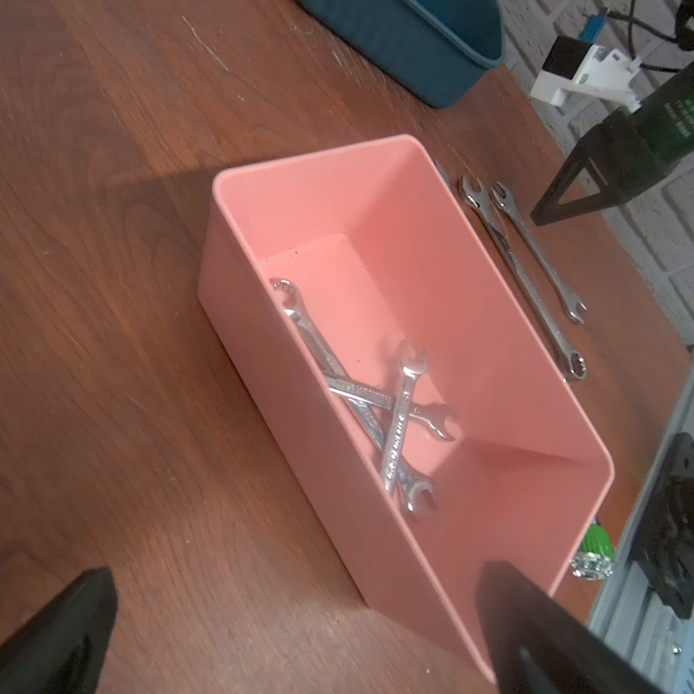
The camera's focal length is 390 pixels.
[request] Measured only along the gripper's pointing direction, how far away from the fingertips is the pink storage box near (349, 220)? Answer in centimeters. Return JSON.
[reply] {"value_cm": 24.4}
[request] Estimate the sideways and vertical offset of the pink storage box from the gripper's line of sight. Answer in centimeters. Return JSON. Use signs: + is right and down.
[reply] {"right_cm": 3.6, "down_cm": -3.7}
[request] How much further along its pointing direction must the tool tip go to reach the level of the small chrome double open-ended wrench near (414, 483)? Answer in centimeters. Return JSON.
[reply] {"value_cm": 13.3}
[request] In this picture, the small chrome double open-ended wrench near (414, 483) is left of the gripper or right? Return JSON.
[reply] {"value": "right"}
